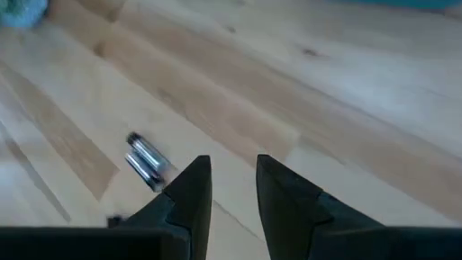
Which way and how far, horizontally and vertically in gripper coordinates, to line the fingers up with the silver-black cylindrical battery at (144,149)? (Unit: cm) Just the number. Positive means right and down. -7.1, 7.9
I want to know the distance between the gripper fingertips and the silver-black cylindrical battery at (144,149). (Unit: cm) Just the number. 20.4
